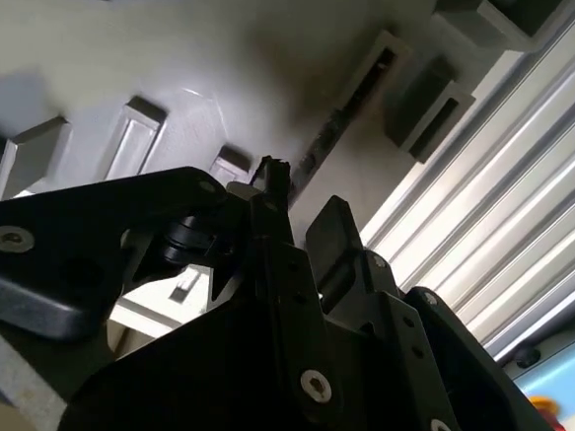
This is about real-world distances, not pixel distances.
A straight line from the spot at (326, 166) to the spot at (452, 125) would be 6 centimetres long.
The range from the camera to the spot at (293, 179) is 20 centimetres.
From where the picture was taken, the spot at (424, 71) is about 18 centimetres away.
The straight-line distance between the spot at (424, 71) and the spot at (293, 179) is 8 centimetres.
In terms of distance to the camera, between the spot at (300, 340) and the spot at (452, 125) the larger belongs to the spot at (452, 125).
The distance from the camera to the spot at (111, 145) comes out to 18 centimetres.
